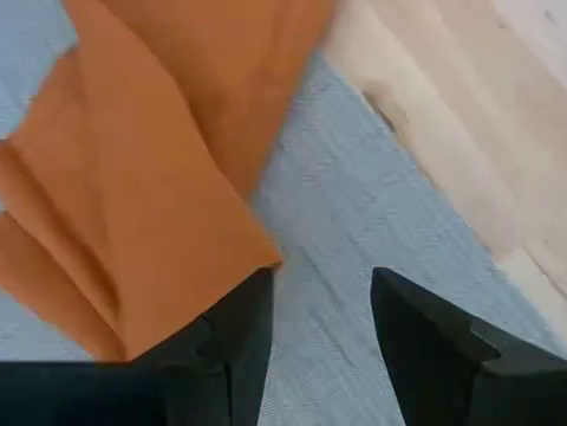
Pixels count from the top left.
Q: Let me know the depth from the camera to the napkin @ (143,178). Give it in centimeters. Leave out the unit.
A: 16.4
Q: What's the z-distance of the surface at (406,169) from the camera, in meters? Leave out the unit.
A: 0.171
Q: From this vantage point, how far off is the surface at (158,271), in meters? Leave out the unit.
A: 0.160
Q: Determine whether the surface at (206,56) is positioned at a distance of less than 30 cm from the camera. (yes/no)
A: yes
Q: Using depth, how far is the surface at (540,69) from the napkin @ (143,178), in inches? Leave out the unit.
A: 7.1
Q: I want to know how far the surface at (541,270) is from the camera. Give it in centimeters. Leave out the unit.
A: 15.7
